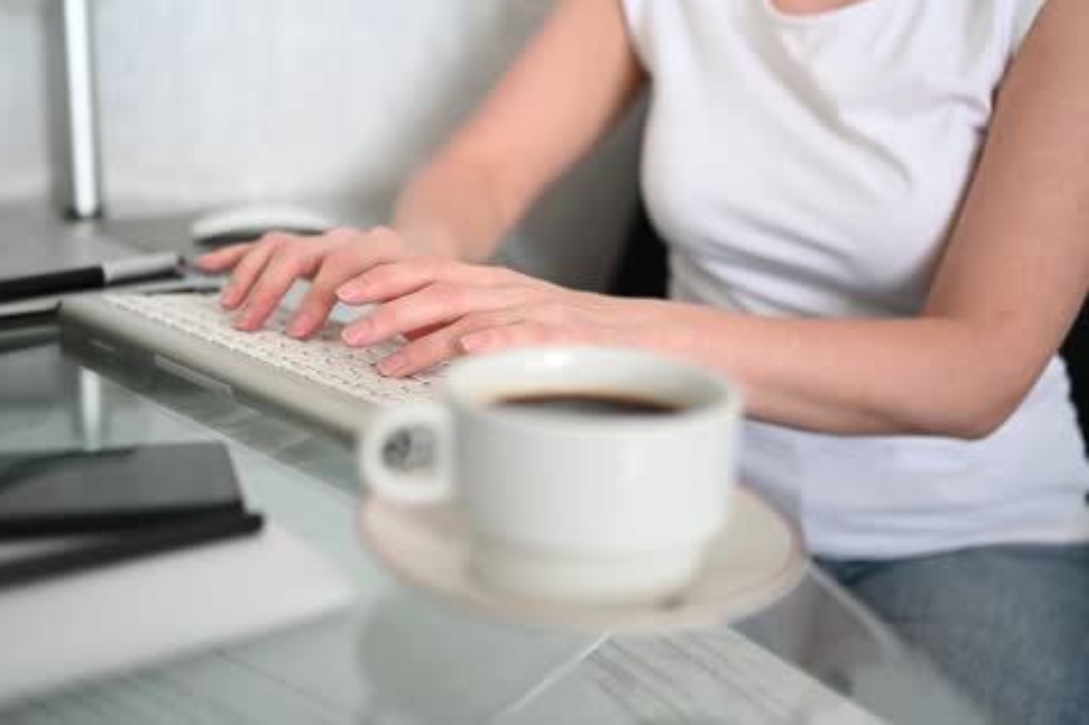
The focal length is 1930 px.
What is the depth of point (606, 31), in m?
1.35
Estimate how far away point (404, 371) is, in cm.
83.1
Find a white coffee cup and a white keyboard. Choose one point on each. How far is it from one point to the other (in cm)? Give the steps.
White coffee cup: at (567, 468), depth ~ 53.1 cm
White keyboard: at (256, 353), depth ~ 87.0 cm
Offset across the image ~ 11.7 cm
Depth offset = 87.0 - 53.1 = 33.9 cm
Straight-line distance = sqrt(offset across the image**2 + depth offset**2) = sqrt(11.7**2 + 33.9**2) = 35.9 cm
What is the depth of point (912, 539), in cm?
112.1
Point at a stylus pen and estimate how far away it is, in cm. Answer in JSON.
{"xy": [12, 569], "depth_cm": 63.0}
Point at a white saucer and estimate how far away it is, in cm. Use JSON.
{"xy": [705, 604], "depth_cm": 54.3}
